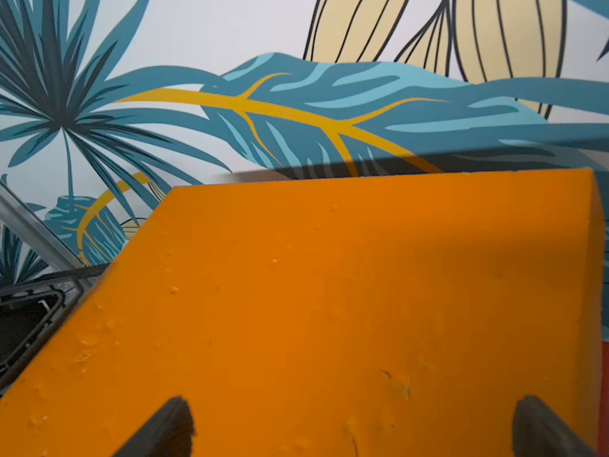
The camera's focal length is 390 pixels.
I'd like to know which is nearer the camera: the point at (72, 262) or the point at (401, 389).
point at (401, 389)
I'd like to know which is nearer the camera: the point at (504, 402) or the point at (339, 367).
point at (504, 402)
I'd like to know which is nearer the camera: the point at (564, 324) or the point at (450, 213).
point at (564, 324)
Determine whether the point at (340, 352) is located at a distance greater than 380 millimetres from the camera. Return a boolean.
false
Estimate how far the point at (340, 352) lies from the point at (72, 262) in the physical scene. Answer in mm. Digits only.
762
